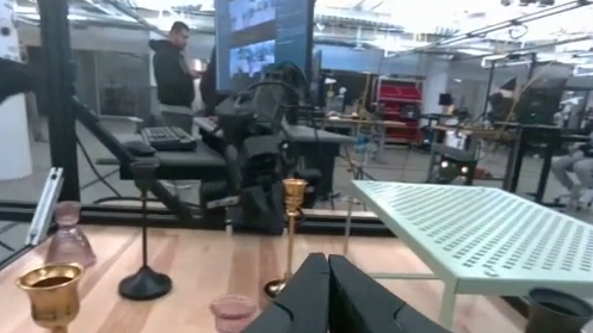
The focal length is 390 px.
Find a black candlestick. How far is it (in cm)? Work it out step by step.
Location: (148, 284)
Opposite edges: (144, 159), (144, 300)
Size in pixels = 300 - 159 = 141 px
Real size ~ 17.9 cm
Distance = focal length * real size / size in pixels = 390 * 17.9 / 141 = 49.5 cm
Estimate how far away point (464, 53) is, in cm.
441.9
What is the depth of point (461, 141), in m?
4.203
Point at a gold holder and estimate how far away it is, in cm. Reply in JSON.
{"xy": [47, 283], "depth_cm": 22.2}
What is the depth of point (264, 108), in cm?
68.2
